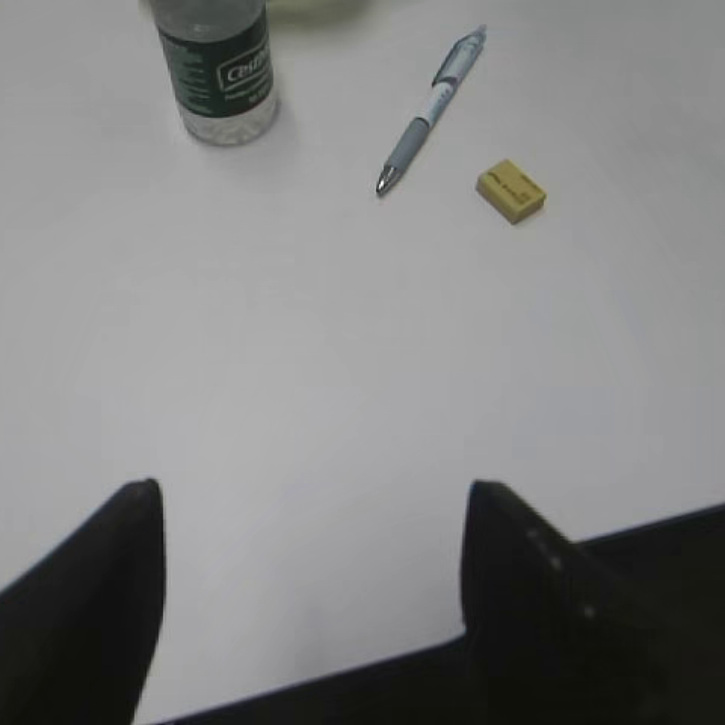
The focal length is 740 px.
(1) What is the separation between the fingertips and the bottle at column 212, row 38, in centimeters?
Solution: approx. 31.4 centimeters
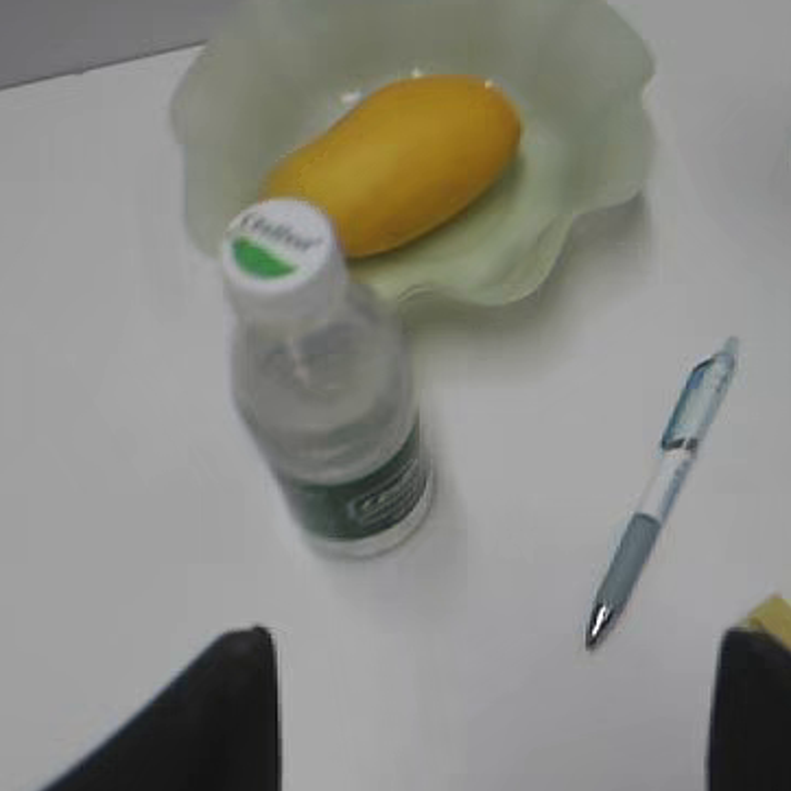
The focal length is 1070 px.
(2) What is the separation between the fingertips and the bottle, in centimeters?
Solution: approx. 21.4 centimeters
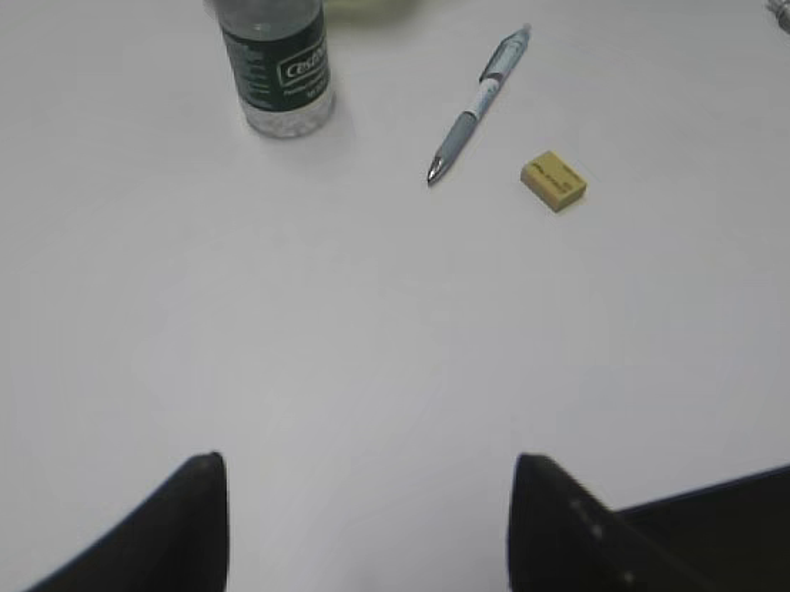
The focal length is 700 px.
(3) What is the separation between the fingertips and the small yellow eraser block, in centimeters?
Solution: approx. 32.5 centimeters
